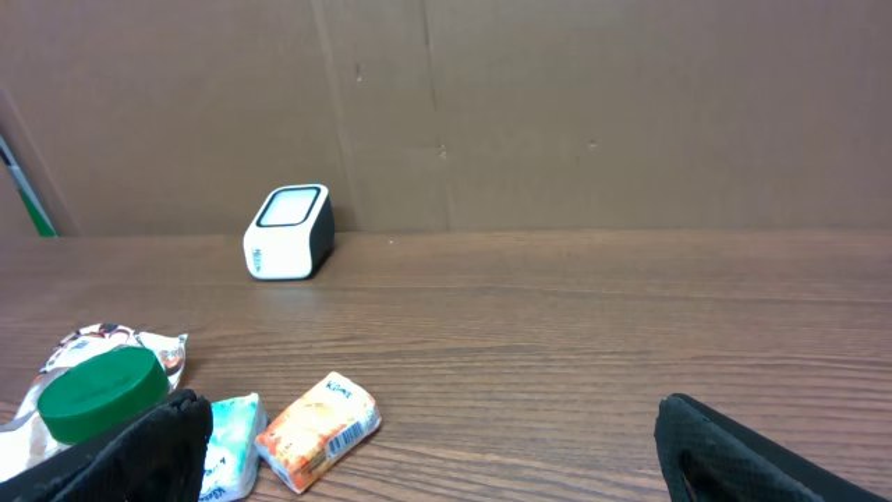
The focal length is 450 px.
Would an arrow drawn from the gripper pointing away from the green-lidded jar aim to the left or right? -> right
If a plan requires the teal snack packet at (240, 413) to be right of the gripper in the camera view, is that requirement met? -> no
